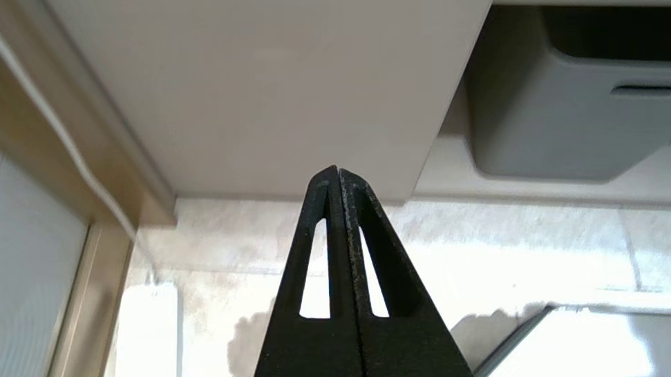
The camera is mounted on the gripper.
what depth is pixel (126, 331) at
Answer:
686 mm.
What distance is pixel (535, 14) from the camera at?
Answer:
543 mm.
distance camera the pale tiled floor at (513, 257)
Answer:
772 mm.
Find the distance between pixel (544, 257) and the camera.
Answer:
773 mm.
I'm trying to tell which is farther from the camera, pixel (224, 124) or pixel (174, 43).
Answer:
Pixel (224, 124).
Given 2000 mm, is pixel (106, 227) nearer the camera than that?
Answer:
Yes.
